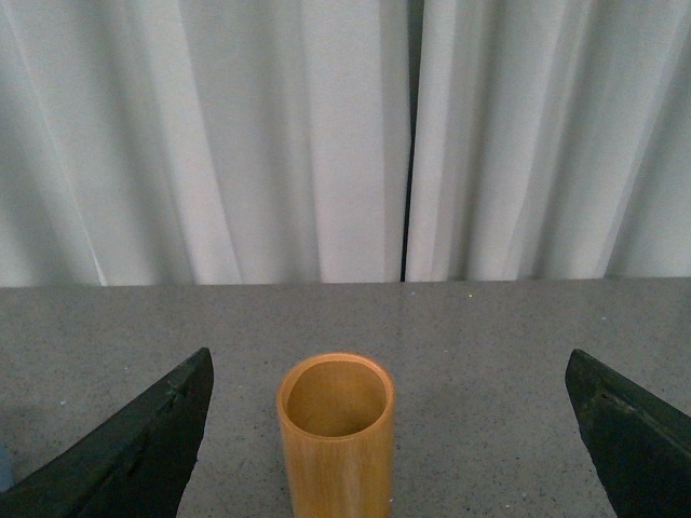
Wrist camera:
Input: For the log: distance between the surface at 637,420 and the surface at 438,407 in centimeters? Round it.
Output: Somewhere around 38 cm.
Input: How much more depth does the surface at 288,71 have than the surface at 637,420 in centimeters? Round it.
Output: The surface at 288,71 is farther by 45 cm.
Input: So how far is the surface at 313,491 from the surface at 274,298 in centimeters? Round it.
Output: 36 cm
